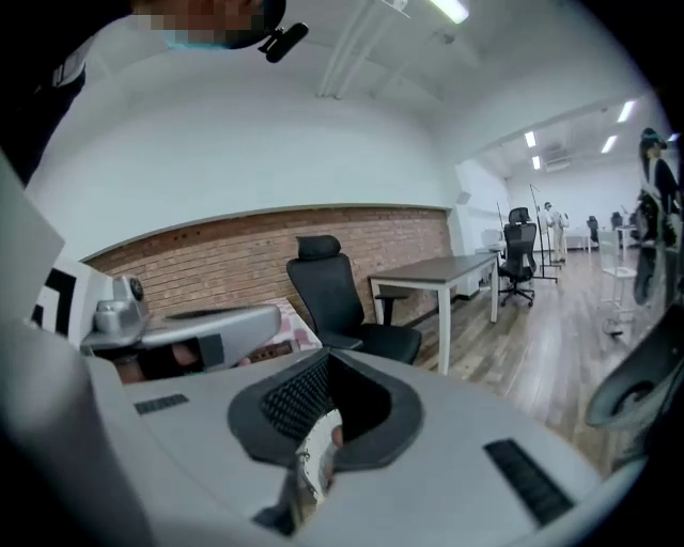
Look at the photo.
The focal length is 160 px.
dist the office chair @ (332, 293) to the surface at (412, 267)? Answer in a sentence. The office chair @ (332, 293) and the surface at (412, 267) sit about 881 mm from each other.
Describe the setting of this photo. An indoor office or workshop space with a wood-look floor.
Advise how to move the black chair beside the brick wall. Hold its backrest and push gently.
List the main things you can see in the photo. Black office chairs, a table with pale legs, a brick wall section, ceiling lights, a white chair, and part of a person in a mask are in view.
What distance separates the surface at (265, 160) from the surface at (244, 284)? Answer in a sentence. A straight line from the surface at (265, 160) to the surface at (244, 284) would be 951 mm long.
